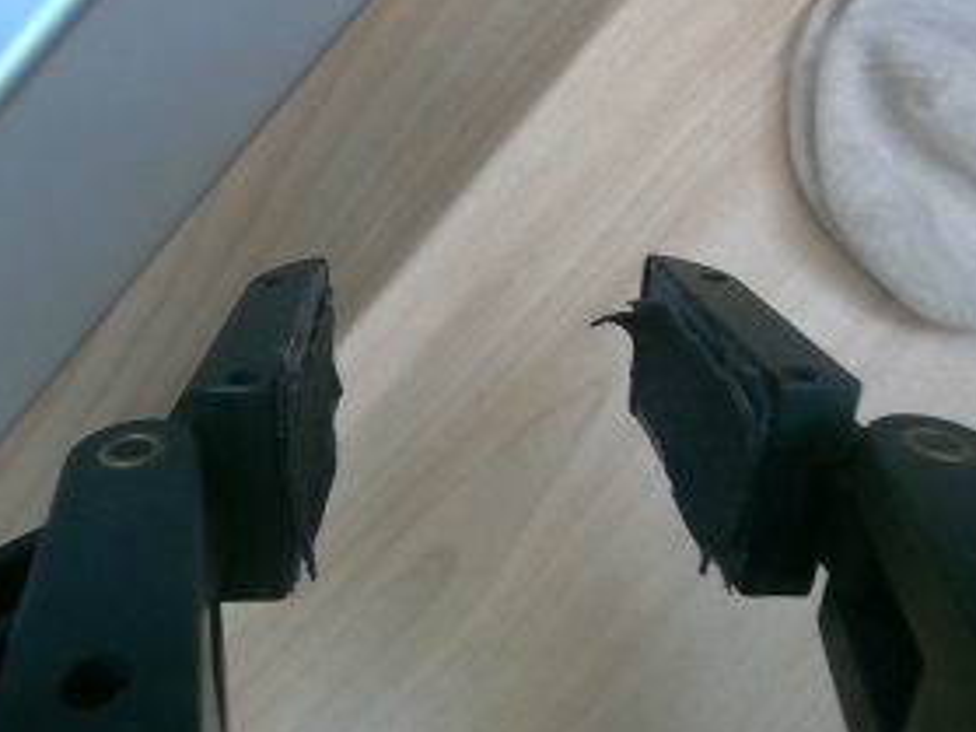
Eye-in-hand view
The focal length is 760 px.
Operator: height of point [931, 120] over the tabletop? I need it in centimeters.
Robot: 0.0
